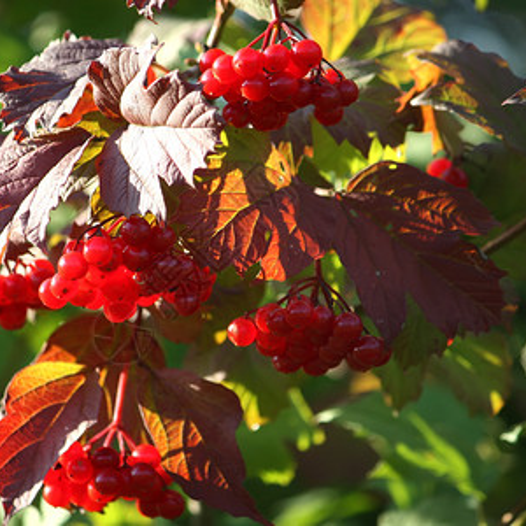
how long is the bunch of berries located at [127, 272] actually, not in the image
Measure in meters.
0.052 m

